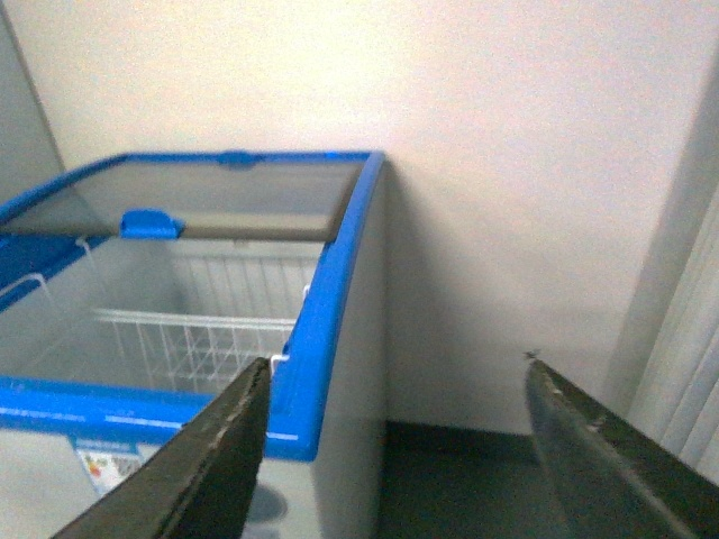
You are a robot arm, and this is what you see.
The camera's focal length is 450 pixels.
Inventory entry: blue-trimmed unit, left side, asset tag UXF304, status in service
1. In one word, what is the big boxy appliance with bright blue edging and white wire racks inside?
Freezer
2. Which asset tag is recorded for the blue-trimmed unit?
UXF304
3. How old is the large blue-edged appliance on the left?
The photo can't show how old it is.
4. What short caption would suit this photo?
Blue-trimmed chest freezer beside a wall
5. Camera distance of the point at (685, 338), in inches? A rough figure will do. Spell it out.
twenty-three inches
